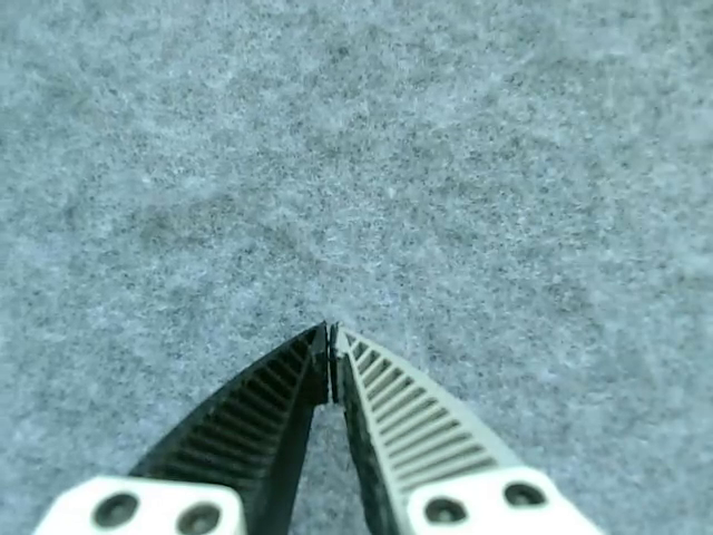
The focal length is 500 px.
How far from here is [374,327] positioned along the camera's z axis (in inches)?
5.20

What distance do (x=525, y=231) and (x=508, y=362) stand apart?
0.04m

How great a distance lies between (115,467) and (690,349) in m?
0.15

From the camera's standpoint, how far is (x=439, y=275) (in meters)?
0.13

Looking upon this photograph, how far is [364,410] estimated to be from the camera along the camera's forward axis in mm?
97

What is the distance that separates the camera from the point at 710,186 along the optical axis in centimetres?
13.5

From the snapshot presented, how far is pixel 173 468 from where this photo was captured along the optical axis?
8.1 centimetres

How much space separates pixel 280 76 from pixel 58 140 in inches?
2.44

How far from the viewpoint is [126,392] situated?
130 mm

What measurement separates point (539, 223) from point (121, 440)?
0.402ft

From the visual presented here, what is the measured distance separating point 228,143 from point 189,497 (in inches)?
3.64

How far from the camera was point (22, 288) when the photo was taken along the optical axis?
133 millimetres

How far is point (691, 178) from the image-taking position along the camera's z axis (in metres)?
0.14

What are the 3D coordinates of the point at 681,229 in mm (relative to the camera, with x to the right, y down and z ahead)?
(86, -10, 134)

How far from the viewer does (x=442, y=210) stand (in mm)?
134

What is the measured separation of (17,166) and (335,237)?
0.287 ft

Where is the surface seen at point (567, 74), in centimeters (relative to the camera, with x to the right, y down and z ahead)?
(5.7, -5.3, 13.7)

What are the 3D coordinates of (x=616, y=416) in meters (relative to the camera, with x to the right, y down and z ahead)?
(0.067, 0.038, 0.131)
